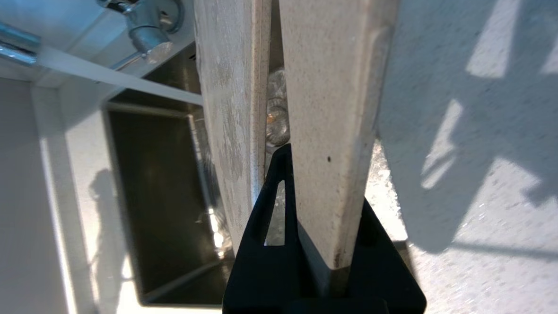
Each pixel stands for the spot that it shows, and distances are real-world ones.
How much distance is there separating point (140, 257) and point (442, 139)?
0.558 meters

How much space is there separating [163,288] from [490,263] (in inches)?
21.80

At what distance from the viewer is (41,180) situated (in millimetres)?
635

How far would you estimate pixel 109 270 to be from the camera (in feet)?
1.991

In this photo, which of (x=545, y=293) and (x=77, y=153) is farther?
(x=77, y=153)

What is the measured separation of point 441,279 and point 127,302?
0.558m

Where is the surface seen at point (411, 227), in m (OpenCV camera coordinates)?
(0.133, 0.070, 0.307)

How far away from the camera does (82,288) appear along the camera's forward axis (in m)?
0.630

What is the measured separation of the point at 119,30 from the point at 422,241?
25.34 inches

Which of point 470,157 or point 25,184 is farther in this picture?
point 25,184

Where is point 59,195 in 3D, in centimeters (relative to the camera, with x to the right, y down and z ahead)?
(-47.4, 8.3, 64.2)

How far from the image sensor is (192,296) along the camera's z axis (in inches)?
21.08

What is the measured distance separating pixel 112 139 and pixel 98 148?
0.040m

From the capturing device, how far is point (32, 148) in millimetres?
636

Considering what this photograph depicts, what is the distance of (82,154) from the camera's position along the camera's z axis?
643 mm

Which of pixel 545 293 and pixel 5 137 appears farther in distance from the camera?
pixel 5 137

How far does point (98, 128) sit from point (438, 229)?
0.619 metres

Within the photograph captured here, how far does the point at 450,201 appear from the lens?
0.287 m

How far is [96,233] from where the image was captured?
0.628 m

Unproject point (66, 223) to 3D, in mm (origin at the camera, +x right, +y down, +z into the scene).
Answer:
(-457, 143, 638)

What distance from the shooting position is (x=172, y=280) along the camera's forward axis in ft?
2.043
